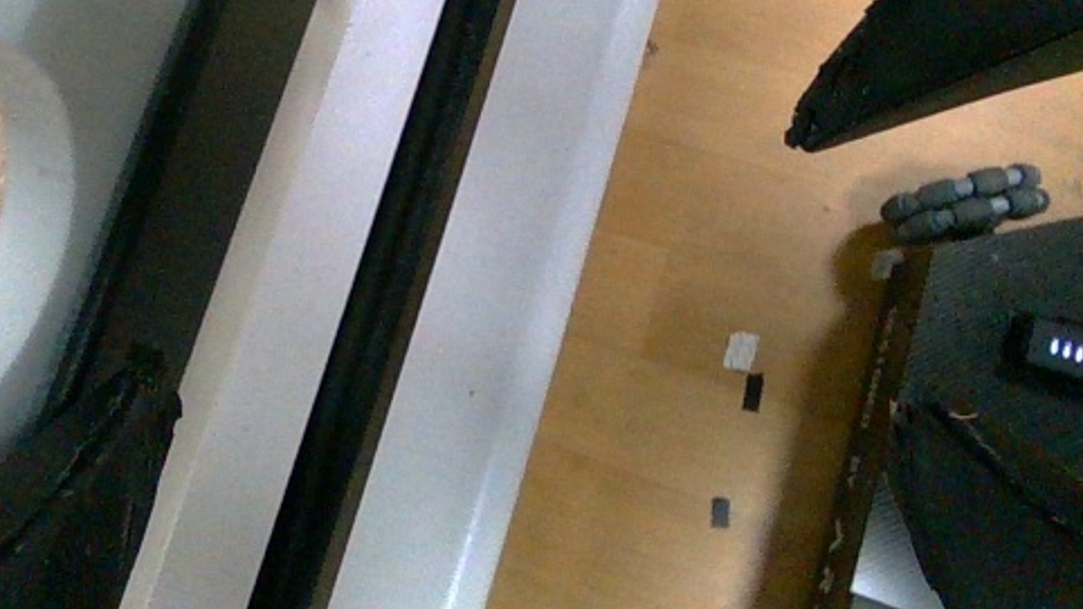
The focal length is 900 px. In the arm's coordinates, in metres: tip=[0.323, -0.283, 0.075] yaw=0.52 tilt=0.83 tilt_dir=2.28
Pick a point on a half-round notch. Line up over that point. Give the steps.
Half-round notch: pixel (32, 167)
Where the gripper would land: (595, 437)
Gap right in the image ≈ -0.046 m
Gap up in the image ≈ 0.017 m
Image right, in the arm's axes = (cos(yaw), sin(yaw)) = (cos(0.52), sin(0.52)) = (0.868, 0.497)
Image up, in the arm's axes = (-sin(yaw), cos(yaw)) = (-0.497, 0.868)
Move = gap right × image right + gap up × image up = -0.046 × (0.868, 0.497) + 0.017 × (-0.497, 0.868) = (-0.048, -0.008) m
Goal = tip + move = (0.323, -0.283) + (-0.048, -0.008) = (0.275, -0.291) m
Length of the move = √((-0.048)² + (-0.008)²) = 0.049 m
Lined up already (within 0.02 m)? 0.049 ≥ 0.02, so no
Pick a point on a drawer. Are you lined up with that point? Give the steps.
Drawer: pixel (513, 189)
Where the gripper would land: (595, 437)
Gap right in the image ≈ -0.016 m
Gap up in the image ≈ 0.067 m
Image right, in the arm's axes = (cos(yaw), sin(yaw)) = (cos(0.52), sin(0.52)) = (0.868, 0.497)
Image up, in the arm's axes = (-sin(yaw), cos(yaw)) = (-0.497, 0.868)
Move = gap right × image right + gap up × image up = -0.016 × (0.868, 0.497) + 0.067 × (-0.497, 0.868) = (-0.047, 0.050) m
Goal = tip + move = (0.323, -0.283) + (-0.047, 0.050) = (0.276, -0.233) m
Length of the move = √((-0.047)² + 0.050²) = 0.069 m
Lined up (within 0.02 m)? 0.069 ≥ 0.02, so no
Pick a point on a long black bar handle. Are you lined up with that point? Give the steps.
Long black bar handle: pixel (389, 282)
Where the gripper would land: (595, 437)
Gap right in the image ≈ -0.014 m
Gap up in the image ≈ 0.009 m
Image right, in the arm's axes = (cos(yaw), sin(yaw)) = (cos(0.52), sin(0.52)) = (0.868, 0.497)
Image up, in the arm's axes = (-sin(yaw), cos(yaw)) = (-0.497, 0.868)
Move = gap right × image right + gap up × image up = -0.014 × (0.868, 0.497) + 0.009 × (-0.497, 0.868) = (-0.017, 0.001) m
Goal = tip + move = (0.323, -0.283) + (-0.017, 0.001) = (0.306, -0.282) m
Length of the move = √((-0.017)² + 0.001²) = 0.017 m
Lined up (within 0.02 m)? 0.017 < 0.02, so yes
